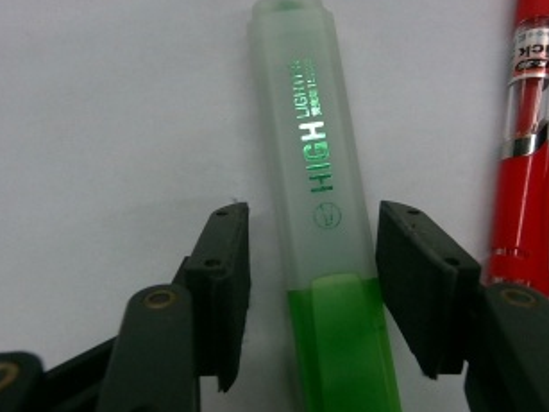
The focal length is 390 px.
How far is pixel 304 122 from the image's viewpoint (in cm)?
10.5

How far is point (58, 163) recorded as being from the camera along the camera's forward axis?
116 millimetres

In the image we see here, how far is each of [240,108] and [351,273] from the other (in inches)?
2.29

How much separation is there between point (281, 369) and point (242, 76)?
86 millimetres

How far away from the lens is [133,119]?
11.7 cm

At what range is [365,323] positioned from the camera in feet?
0.314

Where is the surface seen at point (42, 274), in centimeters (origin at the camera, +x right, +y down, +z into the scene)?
(-6.6, 2.0, 11.1)

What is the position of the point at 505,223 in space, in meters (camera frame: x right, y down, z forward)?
(0.063, 0.005, 0.105)

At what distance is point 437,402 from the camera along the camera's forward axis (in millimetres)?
104

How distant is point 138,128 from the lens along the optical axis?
11.7cm

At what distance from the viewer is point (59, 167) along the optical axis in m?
0.115

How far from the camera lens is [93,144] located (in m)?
0.116

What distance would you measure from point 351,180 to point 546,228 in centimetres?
5.5

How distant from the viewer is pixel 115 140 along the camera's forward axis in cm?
11.6

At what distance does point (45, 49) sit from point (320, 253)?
0.105m

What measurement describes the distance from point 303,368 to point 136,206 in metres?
0.064

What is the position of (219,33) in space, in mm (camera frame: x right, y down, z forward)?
(-17, -54, 122)
